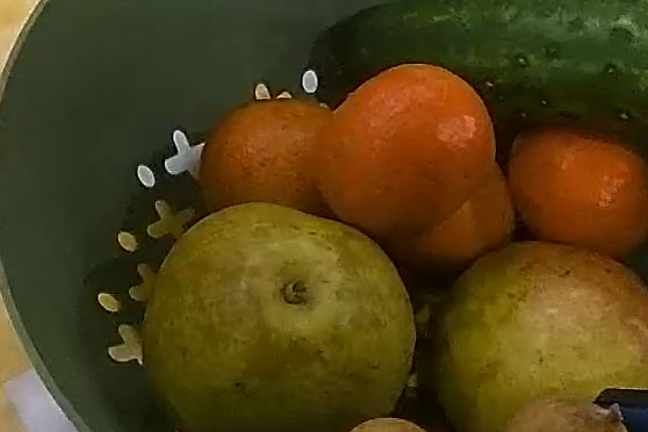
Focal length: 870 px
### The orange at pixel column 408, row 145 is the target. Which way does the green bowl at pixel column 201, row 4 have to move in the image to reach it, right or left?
right

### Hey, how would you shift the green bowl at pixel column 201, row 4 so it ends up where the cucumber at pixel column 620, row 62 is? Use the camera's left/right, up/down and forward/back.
right: 10.9cm, down: 2.1cm and back: 2.0cm

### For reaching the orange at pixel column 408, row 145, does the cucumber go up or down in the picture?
down

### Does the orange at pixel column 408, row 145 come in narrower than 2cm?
no

